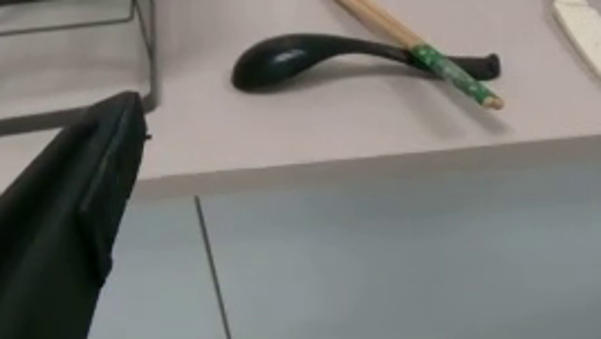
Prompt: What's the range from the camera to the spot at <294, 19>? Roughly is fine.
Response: Roughly 508 millimetres.

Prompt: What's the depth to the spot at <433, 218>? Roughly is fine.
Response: Roughly 453 millimetres.

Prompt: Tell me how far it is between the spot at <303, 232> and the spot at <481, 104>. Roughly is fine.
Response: Roughly 134 millimetres.

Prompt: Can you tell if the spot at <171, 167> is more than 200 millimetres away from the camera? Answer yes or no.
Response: Yes.

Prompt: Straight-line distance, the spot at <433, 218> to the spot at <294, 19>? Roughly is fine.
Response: Roughly 170 millimetres.

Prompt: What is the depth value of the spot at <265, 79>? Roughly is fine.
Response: Roughly 444 millimetres.

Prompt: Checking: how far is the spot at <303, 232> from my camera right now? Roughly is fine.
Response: Roughly 452 millimetres.

